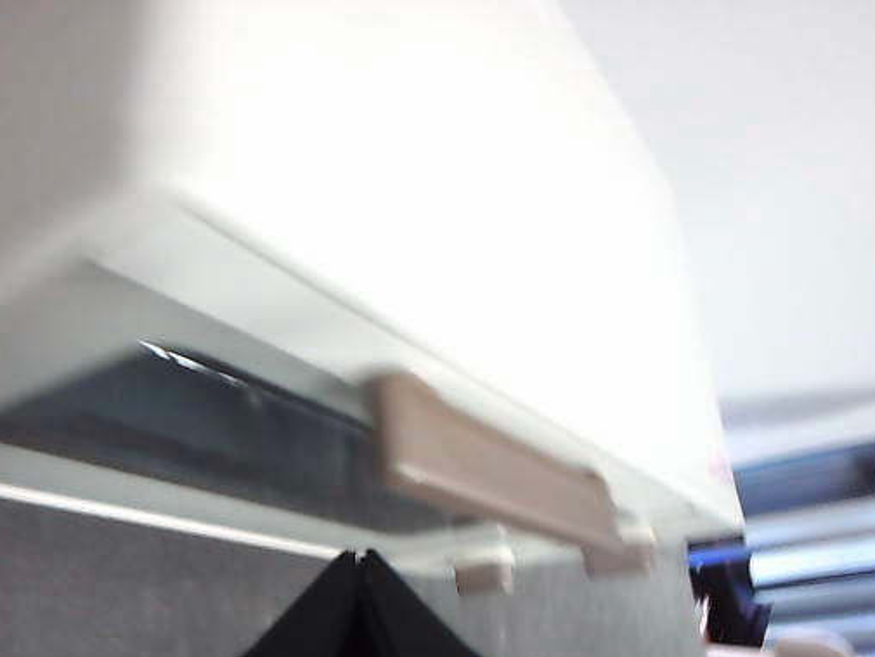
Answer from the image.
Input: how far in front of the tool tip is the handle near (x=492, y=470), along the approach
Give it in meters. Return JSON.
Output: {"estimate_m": 0.093}
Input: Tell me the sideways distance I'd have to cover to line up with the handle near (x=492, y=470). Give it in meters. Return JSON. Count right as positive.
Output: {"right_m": 0.036}
